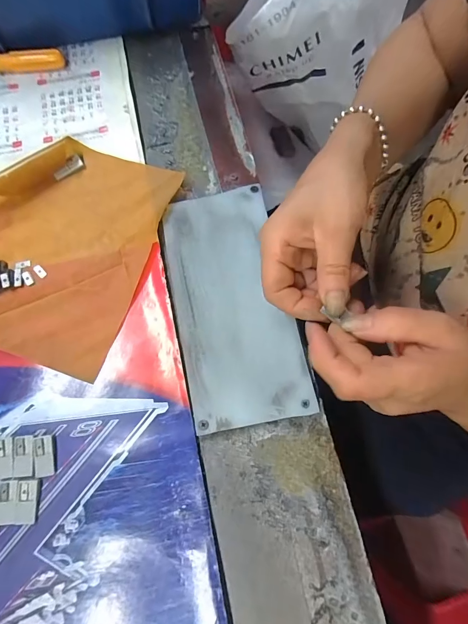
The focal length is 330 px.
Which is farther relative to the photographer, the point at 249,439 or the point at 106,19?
the point at 106,19

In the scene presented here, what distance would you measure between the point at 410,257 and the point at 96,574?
36.2 centimetres

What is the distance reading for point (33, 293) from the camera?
0.273 m

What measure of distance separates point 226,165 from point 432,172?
17.7 centimetres

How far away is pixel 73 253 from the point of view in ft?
0.931

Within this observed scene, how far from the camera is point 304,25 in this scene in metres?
0.589

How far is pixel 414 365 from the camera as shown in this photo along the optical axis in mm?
183

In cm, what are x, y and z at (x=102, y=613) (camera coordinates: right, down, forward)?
(-8.8, 20.1, 21.9)

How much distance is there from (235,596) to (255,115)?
110.9 cm

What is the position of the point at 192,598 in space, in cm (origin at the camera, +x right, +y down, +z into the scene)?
(-2.8, 19.3, 22.1)

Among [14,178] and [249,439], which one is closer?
[249,439]

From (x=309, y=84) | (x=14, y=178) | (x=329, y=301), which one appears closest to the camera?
(x=329, y=301)

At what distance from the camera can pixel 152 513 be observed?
23.5 cm

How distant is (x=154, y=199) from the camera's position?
11.58 inches

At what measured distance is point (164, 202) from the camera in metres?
0.293

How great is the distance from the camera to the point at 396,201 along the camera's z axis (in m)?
0.349

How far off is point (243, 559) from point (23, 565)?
151 millimetres

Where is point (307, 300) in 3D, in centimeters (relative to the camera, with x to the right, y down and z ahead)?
(5.1, -0.8, 22.8)

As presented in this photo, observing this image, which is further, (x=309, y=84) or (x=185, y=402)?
(x=309, y=84)

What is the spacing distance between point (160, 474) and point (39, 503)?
0.087 metres

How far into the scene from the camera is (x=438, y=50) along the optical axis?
0.273 meters

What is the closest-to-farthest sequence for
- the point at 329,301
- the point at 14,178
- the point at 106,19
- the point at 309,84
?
the point at 329,301, the point at 14,178, the point at 106,19, the point at 309,84

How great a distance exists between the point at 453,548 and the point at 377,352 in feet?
3.111
